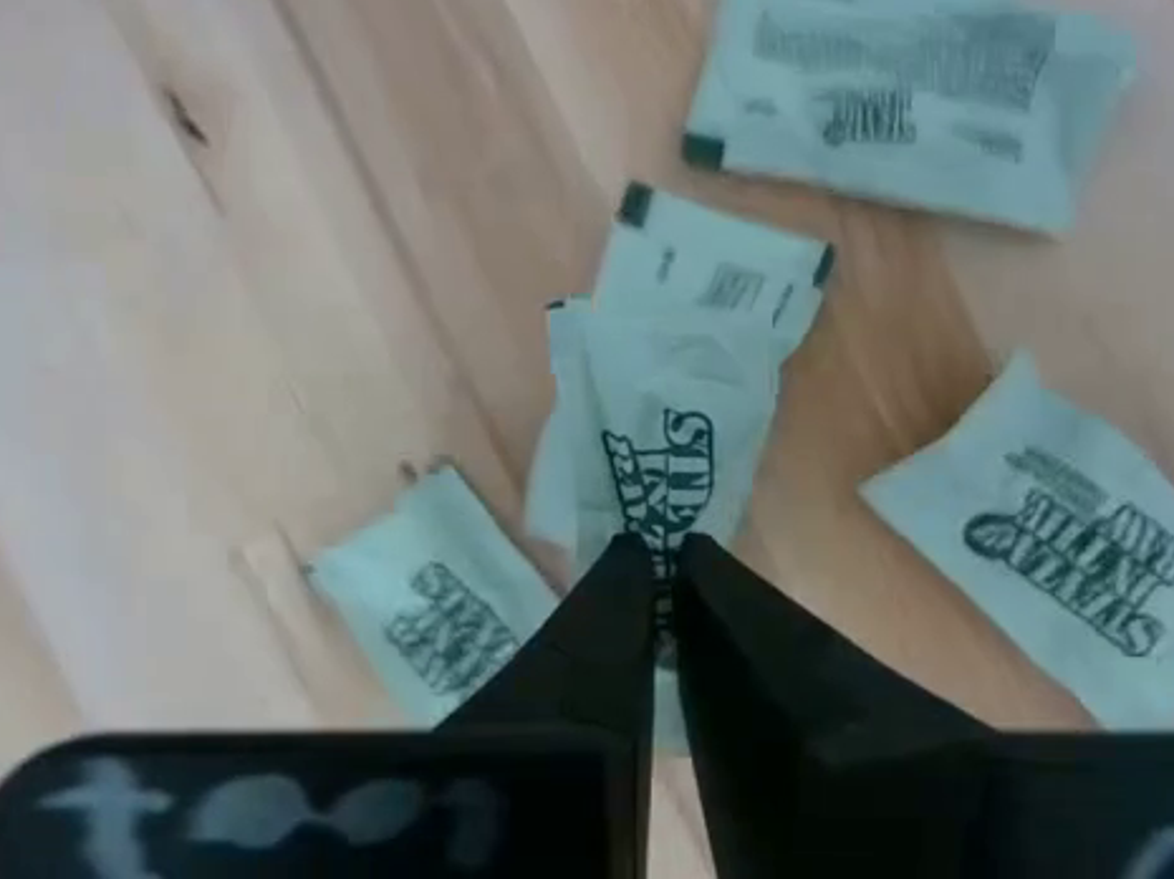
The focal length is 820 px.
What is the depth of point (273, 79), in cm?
13.1
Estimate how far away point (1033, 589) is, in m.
0.120
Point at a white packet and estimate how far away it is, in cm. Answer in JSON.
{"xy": [902, 64], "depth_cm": 11.6}
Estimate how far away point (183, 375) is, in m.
0.139
